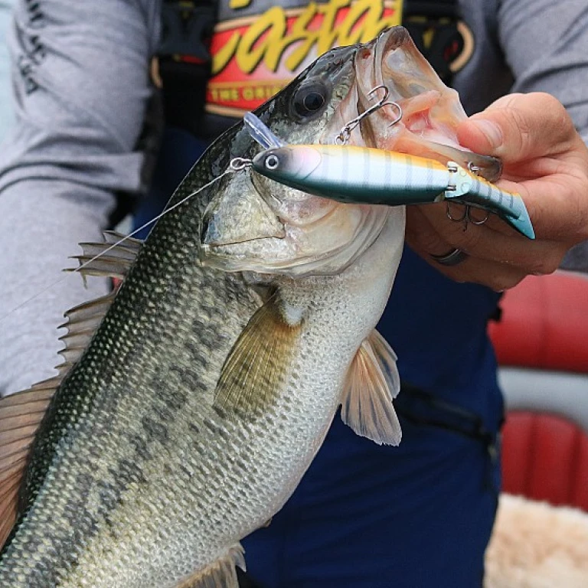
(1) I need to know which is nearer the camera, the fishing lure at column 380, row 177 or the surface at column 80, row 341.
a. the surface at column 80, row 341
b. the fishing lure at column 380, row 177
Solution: b
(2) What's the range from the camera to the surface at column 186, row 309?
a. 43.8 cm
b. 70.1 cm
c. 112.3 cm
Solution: b
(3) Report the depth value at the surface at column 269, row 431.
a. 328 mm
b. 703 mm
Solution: b
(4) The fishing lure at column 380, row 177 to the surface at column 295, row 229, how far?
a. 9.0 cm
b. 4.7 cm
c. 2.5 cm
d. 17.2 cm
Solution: a
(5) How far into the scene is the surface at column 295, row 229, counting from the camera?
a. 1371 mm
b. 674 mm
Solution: b
